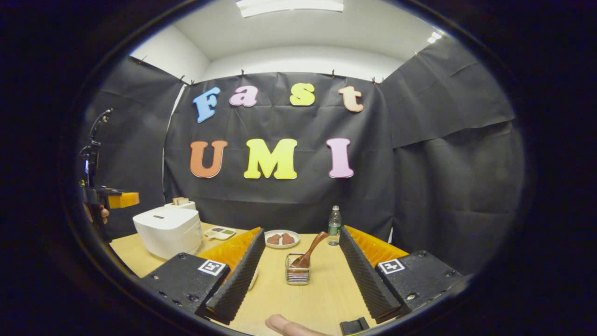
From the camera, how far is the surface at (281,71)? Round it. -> 42 inches, roughly.
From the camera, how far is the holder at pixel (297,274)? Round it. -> 13 inches, roughly.
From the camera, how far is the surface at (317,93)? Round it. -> 42 inches, roughly.
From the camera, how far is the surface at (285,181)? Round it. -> 39 inches, roughly.
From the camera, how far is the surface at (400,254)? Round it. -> 3 inches, roughly.
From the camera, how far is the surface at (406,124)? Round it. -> 33 inches, roughly.
